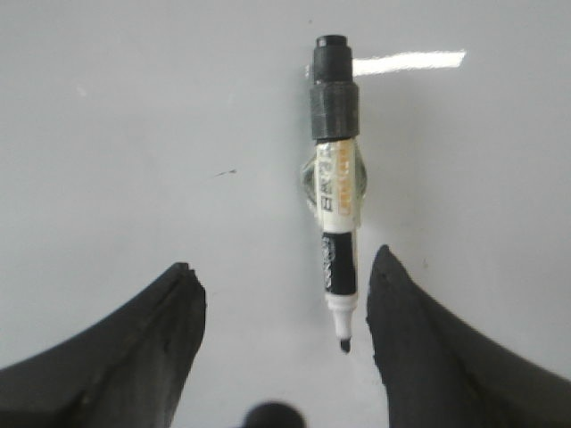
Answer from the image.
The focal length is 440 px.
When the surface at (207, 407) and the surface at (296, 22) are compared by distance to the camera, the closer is the surface at (296, 22).
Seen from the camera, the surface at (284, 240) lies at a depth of 208 mm.
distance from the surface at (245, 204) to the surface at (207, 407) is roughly 111 mm
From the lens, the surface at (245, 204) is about 203 mm away.
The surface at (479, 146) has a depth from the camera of 201 mm.
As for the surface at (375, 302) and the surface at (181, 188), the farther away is the surface at (181, 188).
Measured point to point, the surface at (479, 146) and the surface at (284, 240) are 100 mm apart.
